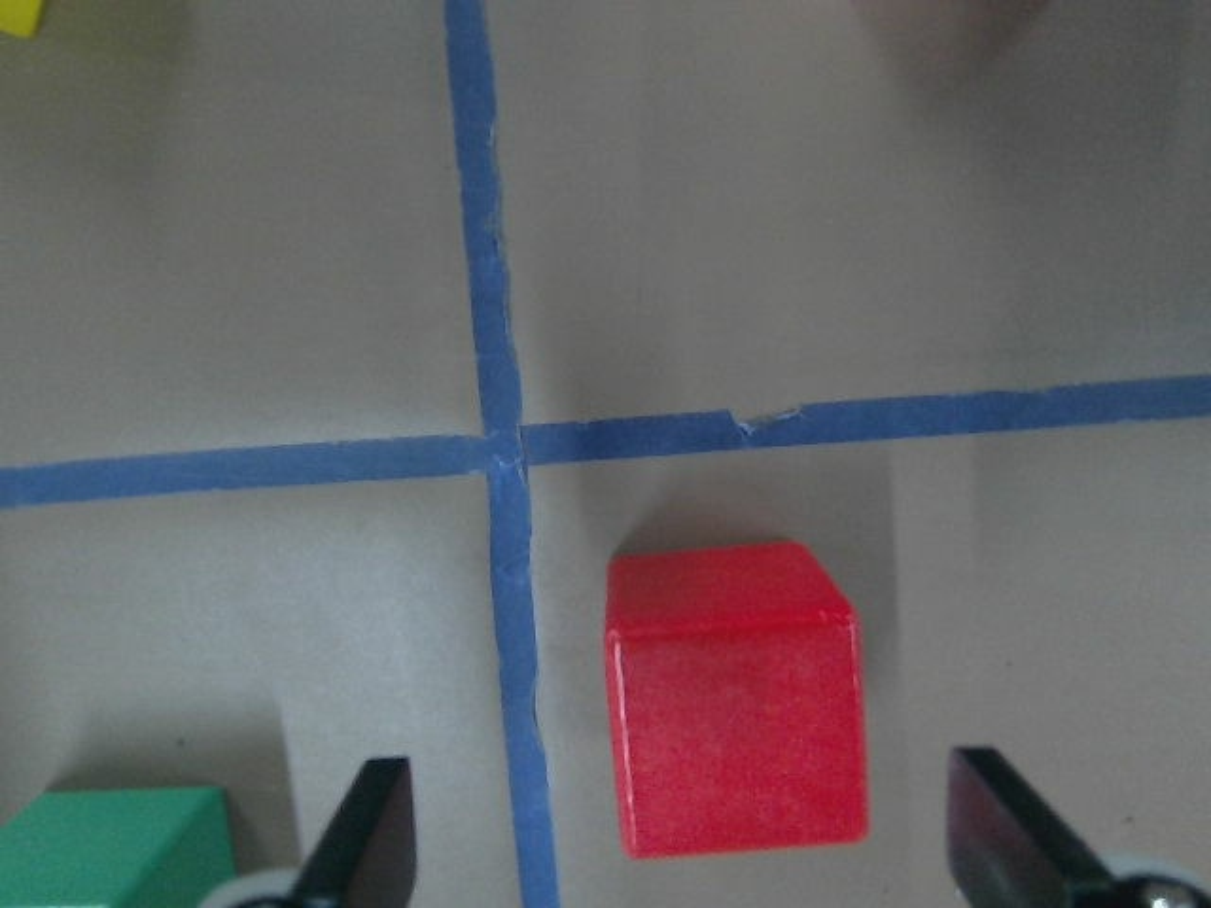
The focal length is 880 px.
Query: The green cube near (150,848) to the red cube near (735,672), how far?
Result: 13.9 centimeters.
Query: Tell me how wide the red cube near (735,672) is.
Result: 4.8 centimeters.
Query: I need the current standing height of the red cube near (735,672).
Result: 4.9 centimeters.
